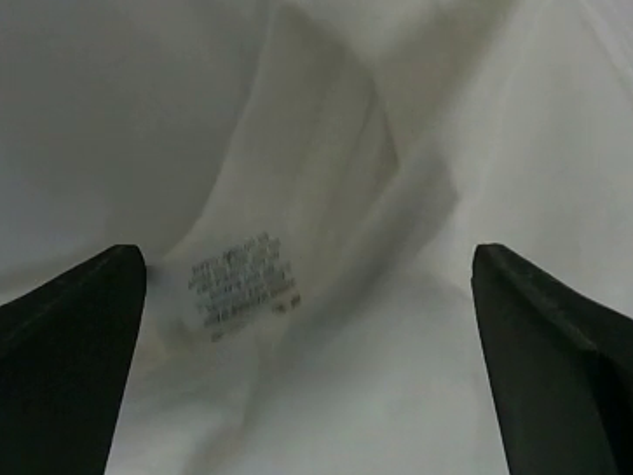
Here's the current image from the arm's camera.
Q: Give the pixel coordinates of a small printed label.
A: (232, 282)
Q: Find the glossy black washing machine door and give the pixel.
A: I don't see the glossy black washing machine door anywhere in the frame.
